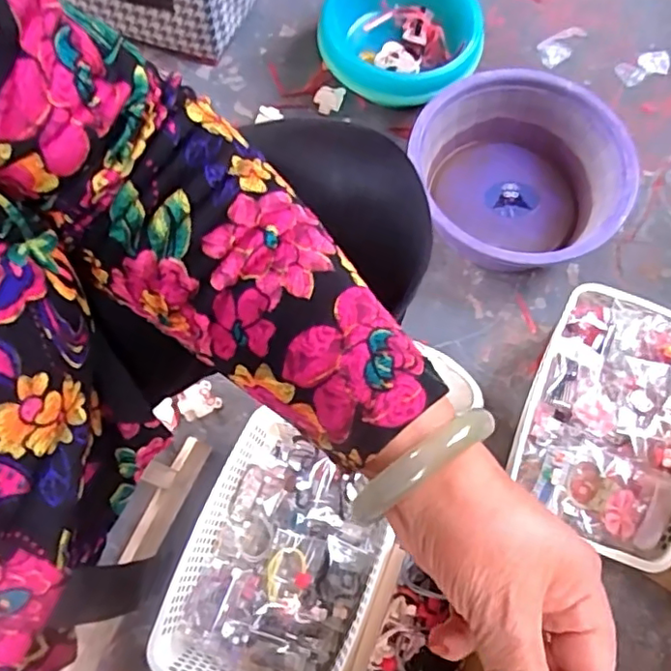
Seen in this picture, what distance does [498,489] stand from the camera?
0.784 ft

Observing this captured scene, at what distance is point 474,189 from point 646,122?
321 millimetres

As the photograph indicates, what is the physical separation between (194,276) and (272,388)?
0.207 feet

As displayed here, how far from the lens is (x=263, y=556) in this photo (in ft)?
2.219

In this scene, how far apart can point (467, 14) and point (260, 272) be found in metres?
0.782

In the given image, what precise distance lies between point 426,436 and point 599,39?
97.4 cm

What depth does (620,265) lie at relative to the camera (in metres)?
0.846

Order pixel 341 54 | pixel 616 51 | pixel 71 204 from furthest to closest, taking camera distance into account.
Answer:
pixel 616 51, pixel 341 54, pixel 71 204

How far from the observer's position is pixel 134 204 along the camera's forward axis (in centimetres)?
28.2

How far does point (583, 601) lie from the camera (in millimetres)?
231

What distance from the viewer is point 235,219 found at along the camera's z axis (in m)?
0.276

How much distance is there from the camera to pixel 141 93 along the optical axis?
26.9 cm

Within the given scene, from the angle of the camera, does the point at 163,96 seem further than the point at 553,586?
Yes

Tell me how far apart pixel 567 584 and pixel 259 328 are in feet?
0.532

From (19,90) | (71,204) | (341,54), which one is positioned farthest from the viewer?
(341,54)

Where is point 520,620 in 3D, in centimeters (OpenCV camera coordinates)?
(6.8, 10.4, 22.0)

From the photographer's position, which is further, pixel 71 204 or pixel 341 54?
pixel 341 54

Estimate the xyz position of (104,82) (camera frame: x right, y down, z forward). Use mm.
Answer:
(-99, -109, 260)

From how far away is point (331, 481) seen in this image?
702 millimetres

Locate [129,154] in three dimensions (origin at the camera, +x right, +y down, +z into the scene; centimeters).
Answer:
(-9.3, -8.2, 27.1)

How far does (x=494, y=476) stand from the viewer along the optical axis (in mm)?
243

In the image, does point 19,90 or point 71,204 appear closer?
point 19,90

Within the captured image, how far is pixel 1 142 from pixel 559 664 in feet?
0.981
